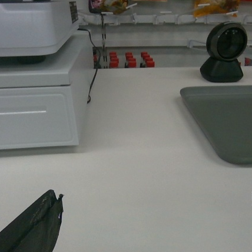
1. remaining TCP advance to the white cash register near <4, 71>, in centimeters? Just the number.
20.1
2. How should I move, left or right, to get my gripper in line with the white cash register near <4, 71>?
left
